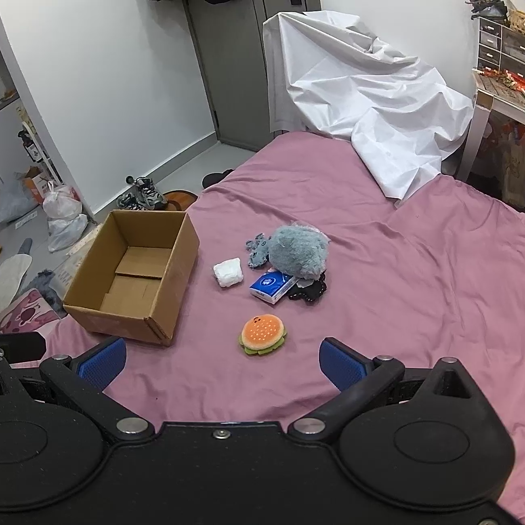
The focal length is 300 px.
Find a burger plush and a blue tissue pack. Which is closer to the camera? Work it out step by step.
Burger plush: at (262, 333), depth ≈ 37.2 cm
Blue tissue pack: at (271, 286), depth ≈ 41.5 cm
Compare the depths: 37.2 < 41.5
Closer to the camera: burger plush
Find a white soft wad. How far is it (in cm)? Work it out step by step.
Pixel: (227, 271)
Endpoints: (215, 277), (241, 269)
Size in pixels = √((241 - 215)² + (277 - 269)²) = 27 px
Actual size ≈ 4.1 cm
Depth = focal length · actual size / size in pixels = 300 · 4.1 / 27 = 45.6 cm
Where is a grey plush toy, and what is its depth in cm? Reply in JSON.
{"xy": [299, 253], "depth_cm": 38.3}
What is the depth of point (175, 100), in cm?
140.3
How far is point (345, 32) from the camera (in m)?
0.63
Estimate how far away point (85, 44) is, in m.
0.93
